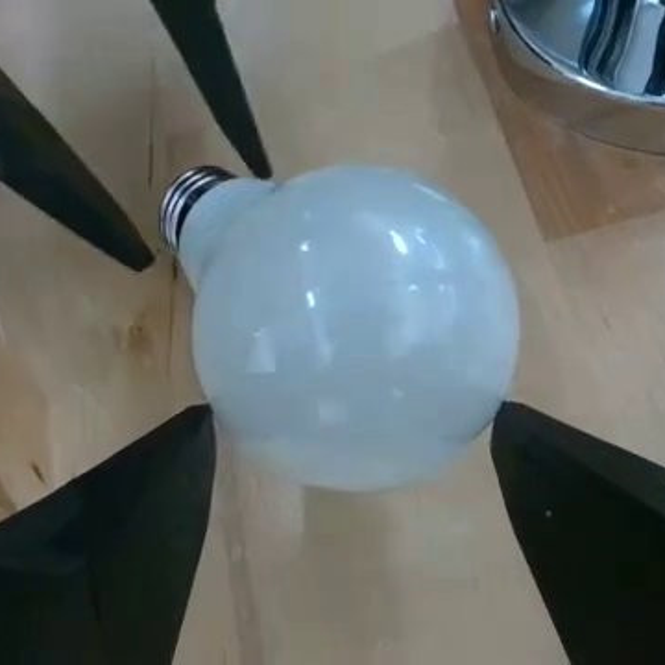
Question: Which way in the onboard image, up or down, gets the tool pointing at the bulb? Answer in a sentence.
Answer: To be aimed dead at the bulb, I should move in my camera view up.

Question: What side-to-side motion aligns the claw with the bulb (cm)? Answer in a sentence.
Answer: Relative to the jaws, the side-to-side position of the bulb is 0.4 centimetres to the left.

